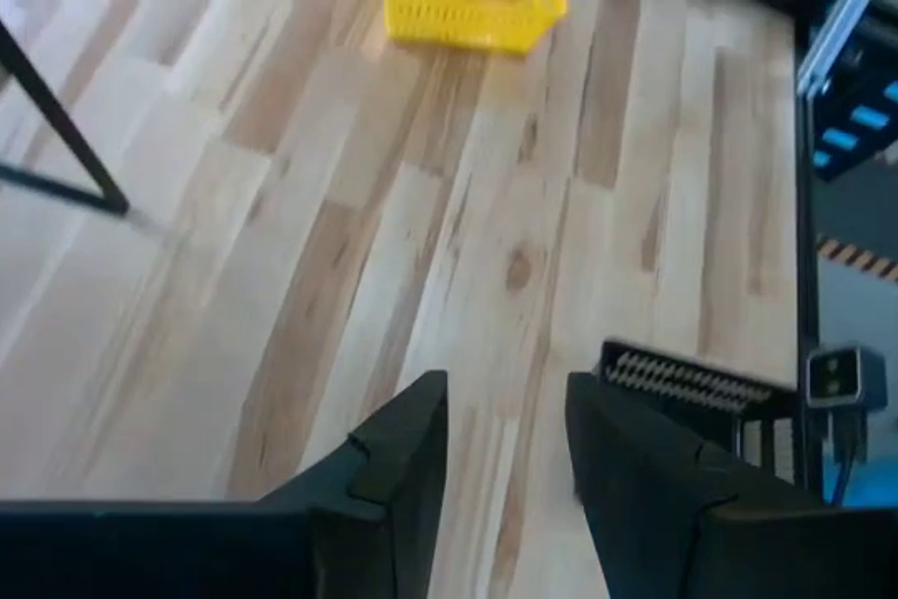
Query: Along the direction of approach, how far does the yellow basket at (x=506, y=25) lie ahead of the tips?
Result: About 40 centimeters, forward only.
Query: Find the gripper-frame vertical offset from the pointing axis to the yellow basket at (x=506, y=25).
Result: It's 12 centimeters up.
